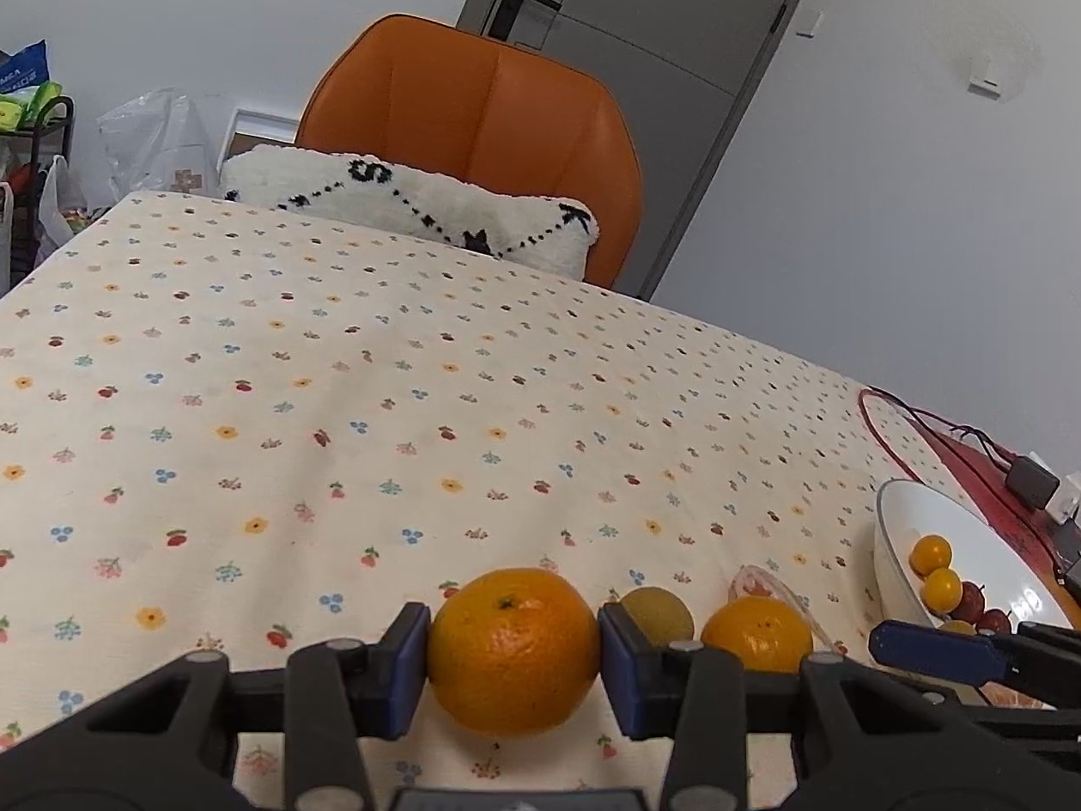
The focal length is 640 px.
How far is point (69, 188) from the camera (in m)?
1.28
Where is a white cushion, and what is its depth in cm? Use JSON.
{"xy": [423, 210], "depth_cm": 68.6}
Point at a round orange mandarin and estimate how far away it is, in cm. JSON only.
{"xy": [513, 650], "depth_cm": 13.0}
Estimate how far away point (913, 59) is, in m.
1.04
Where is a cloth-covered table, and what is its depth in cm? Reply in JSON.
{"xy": [269, 425], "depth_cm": 22.6}
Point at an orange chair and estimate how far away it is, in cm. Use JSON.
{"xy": [483, 125], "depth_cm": 79.0}
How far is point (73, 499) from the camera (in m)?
0.16
